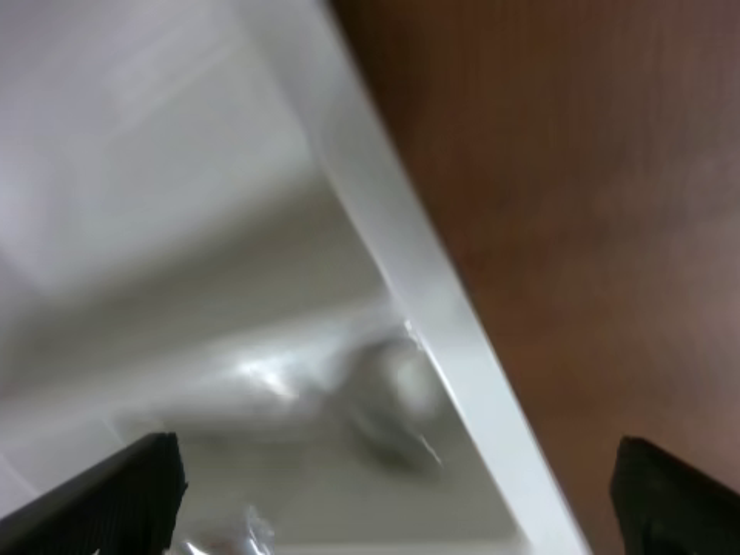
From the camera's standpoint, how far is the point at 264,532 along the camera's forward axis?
23.6 centimetres

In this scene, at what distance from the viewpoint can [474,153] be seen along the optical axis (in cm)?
15.4

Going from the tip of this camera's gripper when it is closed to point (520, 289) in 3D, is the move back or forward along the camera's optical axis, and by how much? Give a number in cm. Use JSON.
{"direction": "forward", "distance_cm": 7.7}

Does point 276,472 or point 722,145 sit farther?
point 276,472

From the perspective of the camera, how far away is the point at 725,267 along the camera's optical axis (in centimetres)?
14.6

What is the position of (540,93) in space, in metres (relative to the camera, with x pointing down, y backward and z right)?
(-0.052, -0.139, 0.049)

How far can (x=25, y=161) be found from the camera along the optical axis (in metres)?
0.212

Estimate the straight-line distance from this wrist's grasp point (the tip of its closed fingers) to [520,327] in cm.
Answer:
10.0

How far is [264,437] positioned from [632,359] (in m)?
0.175

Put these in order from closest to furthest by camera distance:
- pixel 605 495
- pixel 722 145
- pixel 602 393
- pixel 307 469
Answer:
pixel 722 145
pixel 602 393
pixel 605 495
pixel 307 469

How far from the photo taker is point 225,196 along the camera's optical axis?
7.50 inches

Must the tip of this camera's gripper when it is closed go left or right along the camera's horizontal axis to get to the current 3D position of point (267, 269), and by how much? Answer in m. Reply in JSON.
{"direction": "left", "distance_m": 0.044}

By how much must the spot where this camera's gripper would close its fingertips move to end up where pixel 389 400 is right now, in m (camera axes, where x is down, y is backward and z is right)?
(0.018, -0.118, 0.004)

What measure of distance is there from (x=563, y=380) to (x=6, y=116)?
239 mm

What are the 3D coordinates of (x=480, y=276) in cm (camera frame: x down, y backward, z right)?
(0.0, -17.4, 3.9)

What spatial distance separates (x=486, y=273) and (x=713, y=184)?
72 mm

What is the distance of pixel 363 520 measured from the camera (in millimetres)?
212

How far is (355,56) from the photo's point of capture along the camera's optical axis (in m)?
0.151

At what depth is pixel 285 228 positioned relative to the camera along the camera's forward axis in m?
0.188

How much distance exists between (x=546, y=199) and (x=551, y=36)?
4.7 centimetres

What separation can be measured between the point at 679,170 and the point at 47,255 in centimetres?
26.0

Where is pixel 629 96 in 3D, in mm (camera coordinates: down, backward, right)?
(-50, -133, 71)

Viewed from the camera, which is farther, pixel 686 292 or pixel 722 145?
pixel 686 292

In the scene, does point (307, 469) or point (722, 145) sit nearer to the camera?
point (722, 145)

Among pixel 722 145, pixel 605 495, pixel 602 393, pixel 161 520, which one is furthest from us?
pixel 605 495

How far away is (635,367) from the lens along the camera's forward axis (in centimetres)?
17.2

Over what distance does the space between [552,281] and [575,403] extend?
54 millimetres
